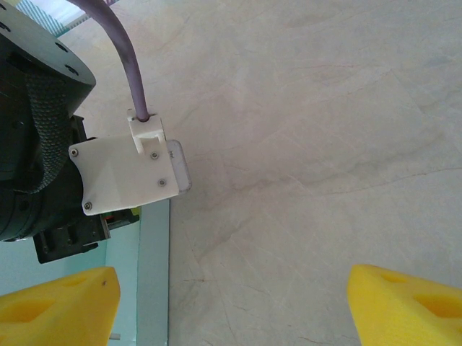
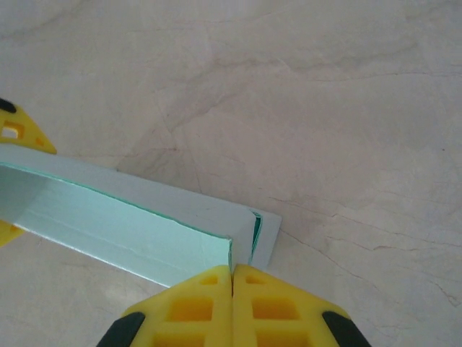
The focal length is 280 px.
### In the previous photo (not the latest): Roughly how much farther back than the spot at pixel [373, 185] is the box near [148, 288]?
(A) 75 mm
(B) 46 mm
(A)

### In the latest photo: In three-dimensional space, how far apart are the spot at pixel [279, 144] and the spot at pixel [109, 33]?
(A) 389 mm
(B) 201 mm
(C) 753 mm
(B)

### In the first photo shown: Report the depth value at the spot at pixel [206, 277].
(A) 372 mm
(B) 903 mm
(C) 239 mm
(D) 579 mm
(C)

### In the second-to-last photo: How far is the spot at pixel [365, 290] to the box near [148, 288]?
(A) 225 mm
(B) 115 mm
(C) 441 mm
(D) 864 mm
(A)

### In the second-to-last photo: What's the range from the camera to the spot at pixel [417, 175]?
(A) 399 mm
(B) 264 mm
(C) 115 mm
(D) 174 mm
(D)

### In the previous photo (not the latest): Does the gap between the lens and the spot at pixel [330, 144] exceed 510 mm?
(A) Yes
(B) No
(B)

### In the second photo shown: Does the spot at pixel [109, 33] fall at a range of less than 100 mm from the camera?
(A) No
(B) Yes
(A)

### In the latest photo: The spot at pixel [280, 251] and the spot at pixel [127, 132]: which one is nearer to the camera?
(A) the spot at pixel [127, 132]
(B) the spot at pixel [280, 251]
(B)

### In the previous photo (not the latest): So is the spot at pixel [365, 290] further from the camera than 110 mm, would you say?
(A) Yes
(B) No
(B)

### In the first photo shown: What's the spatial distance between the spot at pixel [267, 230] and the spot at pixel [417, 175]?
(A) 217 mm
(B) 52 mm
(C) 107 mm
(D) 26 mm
(C)

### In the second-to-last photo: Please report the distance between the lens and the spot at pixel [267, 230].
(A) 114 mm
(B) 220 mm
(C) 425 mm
(B)

